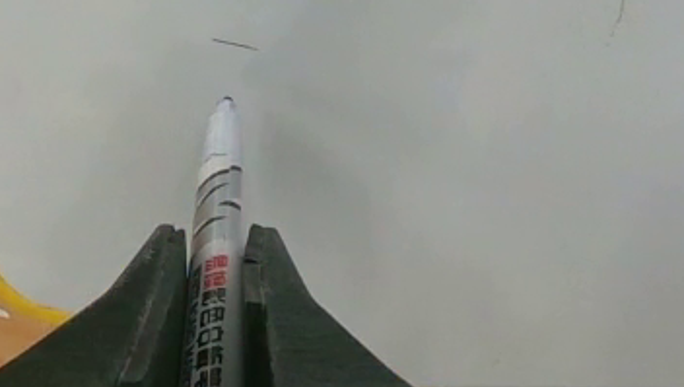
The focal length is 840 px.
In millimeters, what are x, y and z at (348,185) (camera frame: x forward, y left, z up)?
(226, -1, 2)

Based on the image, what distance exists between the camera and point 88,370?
0.08m

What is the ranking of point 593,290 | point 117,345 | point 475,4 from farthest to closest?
1. point 593,290
2. point 475,4
3. point 117,345

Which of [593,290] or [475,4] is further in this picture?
[593,290]

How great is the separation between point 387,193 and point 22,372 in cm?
15.2

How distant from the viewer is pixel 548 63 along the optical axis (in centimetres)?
20.2

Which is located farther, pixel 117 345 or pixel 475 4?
pixel 475 4

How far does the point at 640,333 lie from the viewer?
245 millimetres

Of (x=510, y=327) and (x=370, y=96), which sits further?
(x=510, y=327)

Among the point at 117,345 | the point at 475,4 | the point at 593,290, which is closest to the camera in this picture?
the point at 117,345

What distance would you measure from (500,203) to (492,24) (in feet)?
0.17

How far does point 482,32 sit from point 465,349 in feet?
0.33

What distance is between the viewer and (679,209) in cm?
22.2

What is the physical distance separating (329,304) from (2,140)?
0.344ft

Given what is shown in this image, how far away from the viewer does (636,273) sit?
23.4cm

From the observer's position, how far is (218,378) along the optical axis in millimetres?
104

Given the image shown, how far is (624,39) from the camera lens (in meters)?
0.20

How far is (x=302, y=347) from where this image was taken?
9.3 cm

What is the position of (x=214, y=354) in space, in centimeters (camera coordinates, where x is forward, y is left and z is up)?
(10.7, 1.6, -2.1)

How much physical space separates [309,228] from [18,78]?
0.293 feet

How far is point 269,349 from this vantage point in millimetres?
92

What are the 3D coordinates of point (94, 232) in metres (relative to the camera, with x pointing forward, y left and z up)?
(0.241, 0.073, -0.011)

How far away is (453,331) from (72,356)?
17.5 centimetres
